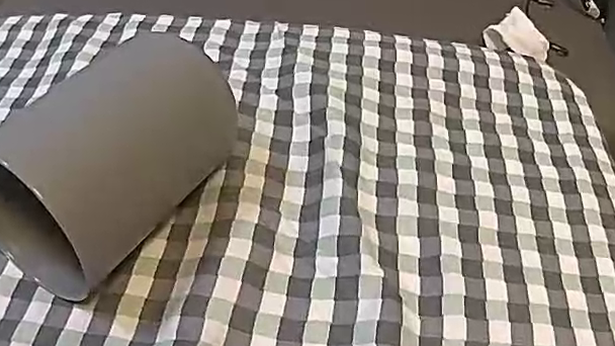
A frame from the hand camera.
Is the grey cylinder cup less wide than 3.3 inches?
yep

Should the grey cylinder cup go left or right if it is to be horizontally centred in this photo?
right

